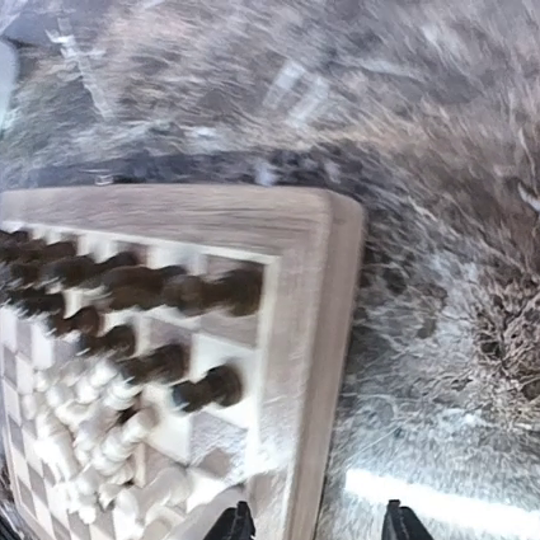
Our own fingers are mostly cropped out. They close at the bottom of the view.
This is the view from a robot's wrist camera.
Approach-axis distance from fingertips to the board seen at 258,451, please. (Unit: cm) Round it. 5 centimetres
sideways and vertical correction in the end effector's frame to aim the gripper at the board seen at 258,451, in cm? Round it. Left 2 centimetres, down 3 centimetres
